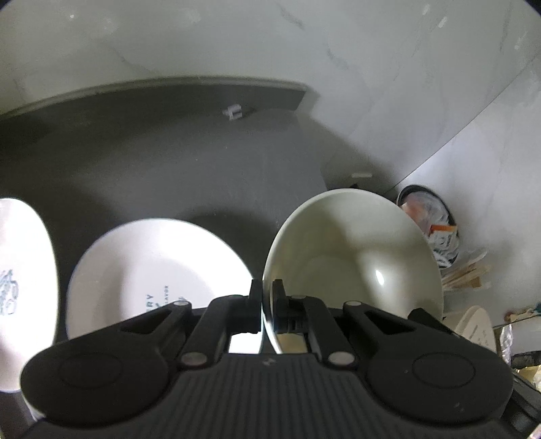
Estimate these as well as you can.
- Tell me: point <236, 85> or point <394, 274>, which is nearer the camera? Use a full sentence.
- Of point <236, 85> and point <394, 274>, the lower depth value goes to point <394, 274>.
- What is the true 3D distance from point <394, 274> to point <203, 27>? A rough figure will do. Use a full sentence.
- distance from point <394, 274> to point <203, 27> is roughly 13 inches
- depth check: point <203, 27> beyond point <156, 99>?
- no
- What's the depth to point <329, 217>? A rough figure will do. Use a full sentence.
- Point <329, 217> has a depth from the camera of 8 inches.
